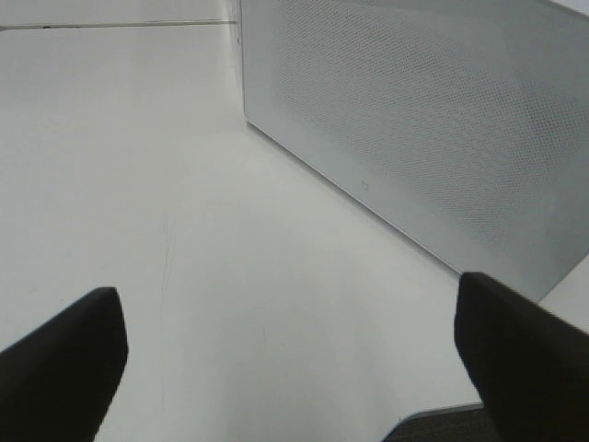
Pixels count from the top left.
Could you work out the distance between pixel 160,203 and pixel 392,88?
A) 11.9 centimetres B) 25.4 centimetres C) 54.2 centimetres D) 115.6 centimetres
B)
Compare the depth of pixel 370,421 and pixel 320,208; which is closer to the camera?
A) pixel 370,421 B) pixel 320,208
A)
Work out whether pixel 405,100 or pixel 160,203 is the more distant one.
A) pixel 405,100 B) pixel 160,203
B)
Depth to pixel 549,213, please.
A) 52.1 centimetres B) 30.9 centimetres
B)
For this image, determine the depth of pixel 392,88.
A) 74.9 centimetres B) 35.0 centimetres C) 160.4 centimetres
B)
what is distance between pixel 487,40 and pixel 405,100
A) 8.0 centimetres B) 13.9 centimetres
A)
Can you estimate how far pixel 320,208 is from pixel 370,421?
A) 33.1 centimetres B) 20.3 centimetres
B)
What distance is pixel 487,40 from the camera at?
A) 27.6 centimetres B) 7.5 centimetres C) 52.8 centimetres D) 14.4 centimetres
A)
